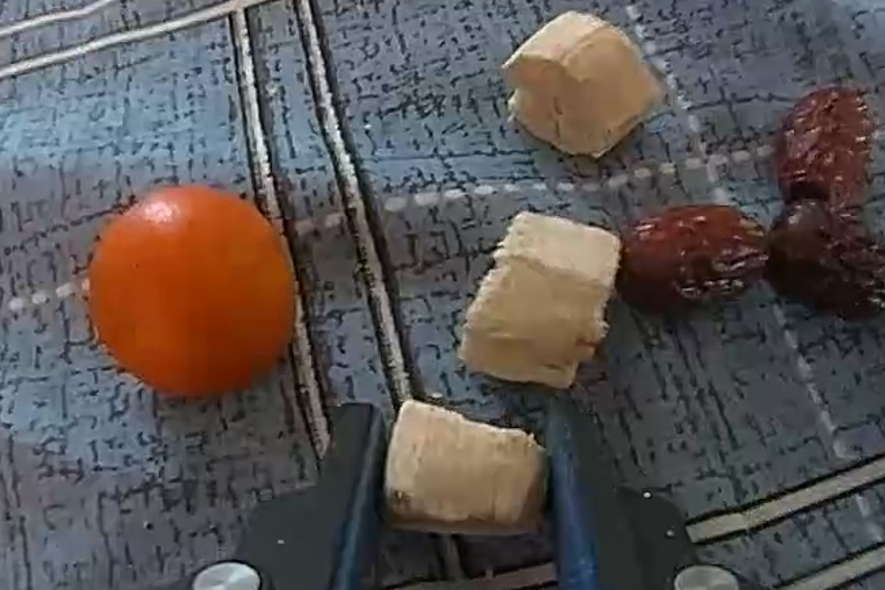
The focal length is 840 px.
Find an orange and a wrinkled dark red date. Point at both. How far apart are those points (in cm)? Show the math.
Orange: pixel (192, 278), depth ≈ 11.9 cm
Wrinkled dark red date: pixel (706, 253), depth ≈ 13.3 cm
Gap across the image ≈ 8.0 cm
Depth gap = 13.3 − 11.9 = 1.4 cm
Straight-line distance = √(gap across the image² + depth gap²) = √(8.0² + 1.4²) = 8.1 cm
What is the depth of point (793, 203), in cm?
14.7
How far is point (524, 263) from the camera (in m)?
0.12
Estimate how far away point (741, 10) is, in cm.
17.6
